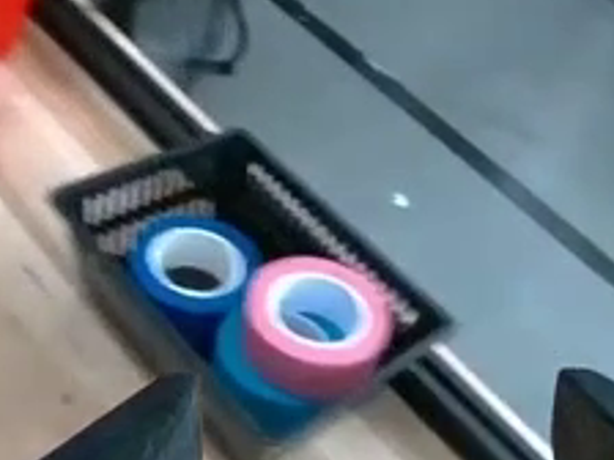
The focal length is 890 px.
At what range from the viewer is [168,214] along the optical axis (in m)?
0.442

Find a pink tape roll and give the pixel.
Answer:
(322, 316)

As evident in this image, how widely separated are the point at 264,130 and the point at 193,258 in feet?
5.233

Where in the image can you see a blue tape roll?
(193, 266)

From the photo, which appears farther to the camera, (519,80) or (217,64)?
(519,80)

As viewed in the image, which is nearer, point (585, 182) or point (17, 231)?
point (17, 231)

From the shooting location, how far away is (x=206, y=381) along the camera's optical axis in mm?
354

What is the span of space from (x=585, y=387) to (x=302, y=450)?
30.3 centimetres

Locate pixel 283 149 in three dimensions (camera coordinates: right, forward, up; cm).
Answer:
(-5.2, 197.2, 17.8)

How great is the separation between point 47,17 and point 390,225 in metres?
1.346

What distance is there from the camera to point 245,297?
390mm

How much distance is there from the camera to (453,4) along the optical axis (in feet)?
8.812

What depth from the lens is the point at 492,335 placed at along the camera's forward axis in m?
1.697

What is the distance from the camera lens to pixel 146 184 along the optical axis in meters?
0.422

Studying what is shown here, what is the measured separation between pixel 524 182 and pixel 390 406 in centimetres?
176.5

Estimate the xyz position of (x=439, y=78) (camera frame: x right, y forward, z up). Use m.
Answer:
(0.351, 2.359, 0.401)

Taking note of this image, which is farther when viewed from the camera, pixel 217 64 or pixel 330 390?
pixel 217 64

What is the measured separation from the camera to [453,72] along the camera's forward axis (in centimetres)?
238.8

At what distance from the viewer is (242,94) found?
6.808ft
